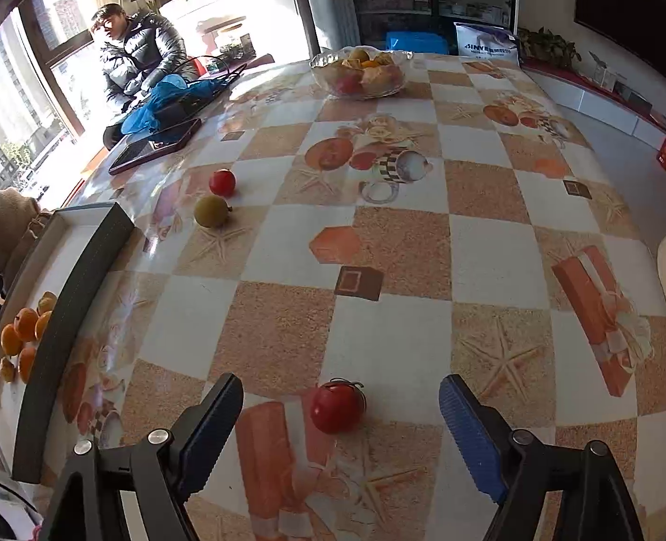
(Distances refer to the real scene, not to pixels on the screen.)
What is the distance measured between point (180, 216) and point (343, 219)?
0.147 m

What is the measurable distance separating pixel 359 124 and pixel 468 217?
0.500 feet

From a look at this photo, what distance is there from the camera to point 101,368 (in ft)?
0.518

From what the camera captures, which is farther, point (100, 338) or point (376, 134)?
point (376, 134)

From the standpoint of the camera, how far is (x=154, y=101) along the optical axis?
35.0 centimetres

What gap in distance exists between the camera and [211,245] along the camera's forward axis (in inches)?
7.89

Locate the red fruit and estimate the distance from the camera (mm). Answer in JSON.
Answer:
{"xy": [337, 408], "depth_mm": 109}

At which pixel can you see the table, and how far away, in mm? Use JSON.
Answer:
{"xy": [479, 240], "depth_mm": 166}

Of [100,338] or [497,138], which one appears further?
[497,138]

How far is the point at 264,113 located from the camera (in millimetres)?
318

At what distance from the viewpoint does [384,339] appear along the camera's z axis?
142mm

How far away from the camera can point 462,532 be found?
8.1cm

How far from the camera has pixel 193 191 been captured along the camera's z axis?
0.809 ft

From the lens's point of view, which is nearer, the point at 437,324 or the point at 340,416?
the point at 340,416

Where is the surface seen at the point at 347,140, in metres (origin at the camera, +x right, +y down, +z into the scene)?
(0.013, -0.120, 0.249)

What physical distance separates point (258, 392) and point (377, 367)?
0.062 m

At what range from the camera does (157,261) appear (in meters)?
0.203

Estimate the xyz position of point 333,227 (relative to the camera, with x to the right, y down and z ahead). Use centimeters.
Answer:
(0.0, -2.8, 19.0)

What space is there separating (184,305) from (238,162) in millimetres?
151
